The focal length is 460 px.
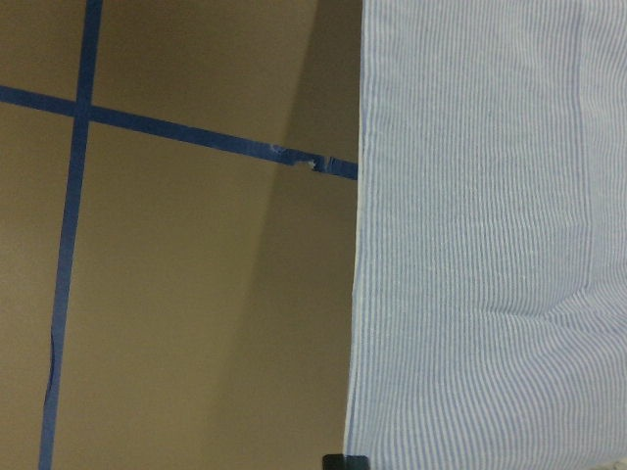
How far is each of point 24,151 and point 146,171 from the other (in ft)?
0.242

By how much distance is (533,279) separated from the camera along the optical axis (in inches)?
9.96

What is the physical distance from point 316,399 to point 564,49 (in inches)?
10.37

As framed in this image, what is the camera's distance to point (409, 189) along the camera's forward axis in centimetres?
25.6

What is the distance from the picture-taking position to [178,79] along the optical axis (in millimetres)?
277

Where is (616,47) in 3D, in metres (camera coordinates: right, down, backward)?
(0.174, -0.109, -0.259)

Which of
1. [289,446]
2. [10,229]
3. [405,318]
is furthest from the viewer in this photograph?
[289,446]

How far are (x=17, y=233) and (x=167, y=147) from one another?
111mm

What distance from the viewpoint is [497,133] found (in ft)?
0.856

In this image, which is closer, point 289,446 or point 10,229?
point 10,229

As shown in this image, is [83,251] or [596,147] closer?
[596,147]

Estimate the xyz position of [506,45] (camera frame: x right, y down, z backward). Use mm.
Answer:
(110, -110, -259)

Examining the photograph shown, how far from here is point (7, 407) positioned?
31.3 cm

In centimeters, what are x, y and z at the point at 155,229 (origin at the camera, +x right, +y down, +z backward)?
(-10.1, -0.5, -29.0)

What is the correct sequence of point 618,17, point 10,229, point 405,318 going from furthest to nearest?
point 10,229 → point 618,17 → point 405,318

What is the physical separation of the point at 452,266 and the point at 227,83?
0.170 meters

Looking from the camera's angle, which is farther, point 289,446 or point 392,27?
point 289,446

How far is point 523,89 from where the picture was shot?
0.263 meters

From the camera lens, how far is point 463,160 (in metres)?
0.259

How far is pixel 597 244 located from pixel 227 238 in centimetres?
22.2

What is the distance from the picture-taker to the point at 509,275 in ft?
0.821

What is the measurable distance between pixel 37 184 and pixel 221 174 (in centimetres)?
11.4

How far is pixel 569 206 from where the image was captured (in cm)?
26.3
